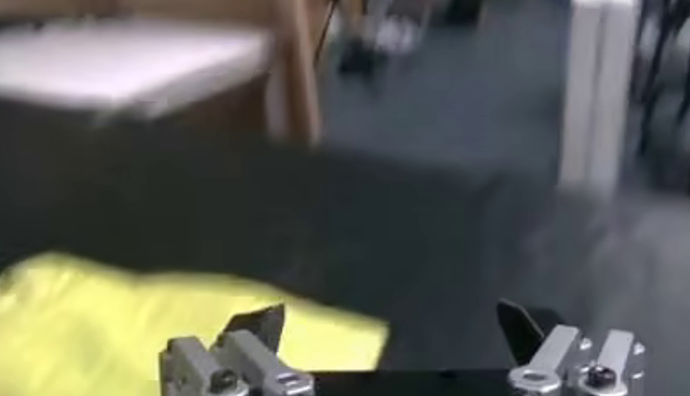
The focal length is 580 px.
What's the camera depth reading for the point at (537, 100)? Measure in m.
2.22
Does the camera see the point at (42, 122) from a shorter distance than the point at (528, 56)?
Yes
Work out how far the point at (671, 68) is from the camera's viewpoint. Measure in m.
2.25
